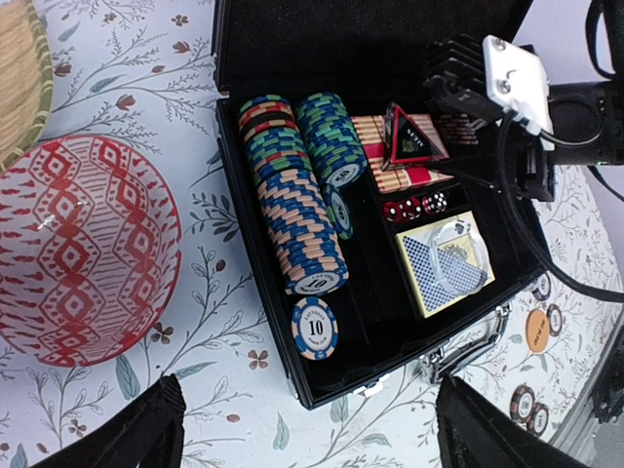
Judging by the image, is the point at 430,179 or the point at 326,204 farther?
the point at 430,179

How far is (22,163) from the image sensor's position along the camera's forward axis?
0.13m

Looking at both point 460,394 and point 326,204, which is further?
point 326,204

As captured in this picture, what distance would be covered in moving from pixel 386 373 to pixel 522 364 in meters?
0.20

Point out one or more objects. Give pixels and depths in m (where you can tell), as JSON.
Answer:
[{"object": "pink-red woven ball", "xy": [84, 253], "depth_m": 0.170}, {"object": "blue card deck", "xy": [444, 263], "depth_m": 0.235}, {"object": "tan slatted mat", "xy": [19, 79]}]

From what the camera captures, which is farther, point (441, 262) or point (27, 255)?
point (441, 262)

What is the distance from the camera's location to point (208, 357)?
0.618 feet

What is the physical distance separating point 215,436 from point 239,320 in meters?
0.08

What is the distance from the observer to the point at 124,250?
178mm

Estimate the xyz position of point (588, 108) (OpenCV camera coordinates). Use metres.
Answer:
(0.168, -0.073, 0.142)

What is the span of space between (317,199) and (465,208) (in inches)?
6.00

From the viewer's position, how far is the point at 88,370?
6.24 inches

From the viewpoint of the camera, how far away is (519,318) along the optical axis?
0.29 meters

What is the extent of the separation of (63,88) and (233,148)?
0.16 m

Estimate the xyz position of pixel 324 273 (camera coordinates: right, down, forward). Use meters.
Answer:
(0.008, 0.025, 0.188)

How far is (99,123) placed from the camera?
0.20 meters

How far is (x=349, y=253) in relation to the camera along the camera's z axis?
0.23 metres

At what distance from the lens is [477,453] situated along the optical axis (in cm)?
6.6
